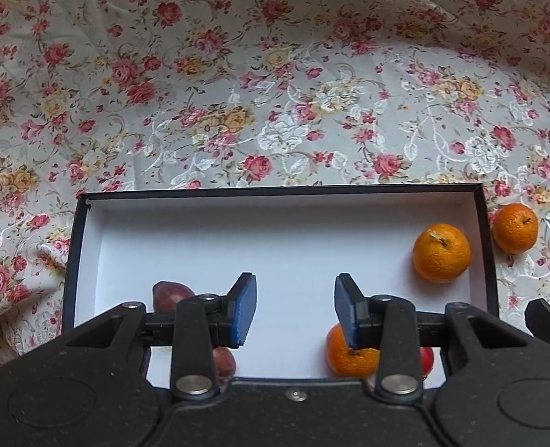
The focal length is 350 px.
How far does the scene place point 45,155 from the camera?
12.32 inches

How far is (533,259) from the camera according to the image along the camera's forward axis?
0.779ft

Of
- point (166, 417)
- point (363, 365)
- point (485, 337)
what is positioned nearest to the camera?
point (166, 417)

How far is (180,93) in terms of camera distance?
0.345m

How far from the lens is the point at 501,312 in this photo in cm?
23.1

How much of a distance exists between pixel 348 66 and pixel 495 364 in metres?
0.327

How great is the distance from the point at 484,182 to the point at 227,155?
233 mm

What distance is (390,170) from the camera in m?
0.283

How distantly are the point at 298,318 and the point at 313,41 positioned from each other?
28.0 centimetres

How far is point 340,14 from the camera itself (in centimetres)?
32.4

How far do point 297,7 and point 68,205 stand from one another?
1.050 ft

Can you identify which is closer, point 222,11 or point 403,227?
point 403,227

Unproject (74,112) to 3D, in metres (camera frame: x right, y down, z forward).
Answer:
(-0.216, -0.113, 0.314)

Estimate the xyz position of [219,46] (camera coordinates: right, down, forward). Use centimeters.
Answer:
(-6.1, -18.4, 33.0)

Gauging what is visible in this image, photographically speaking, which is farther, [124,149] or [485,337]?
[124,149]

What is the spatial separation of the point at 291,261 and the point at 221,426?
0.710ft

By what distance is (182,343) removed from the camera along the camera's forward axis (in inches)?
3.07

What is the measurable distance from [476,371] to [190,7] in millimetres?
368

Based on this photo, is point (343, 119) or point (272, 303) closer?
point (272, 303)

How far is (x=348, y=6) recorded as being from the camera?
316 millimetres

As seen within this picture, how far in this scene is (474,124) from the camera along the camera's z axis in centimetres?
28.4

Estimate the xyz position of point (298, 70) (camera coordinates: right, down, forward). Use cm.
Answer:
(2.3, -15.6, 33.3)

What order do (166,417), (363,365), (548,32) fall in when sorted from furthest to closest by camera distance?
(548,32) > (363,365) > (166,417)
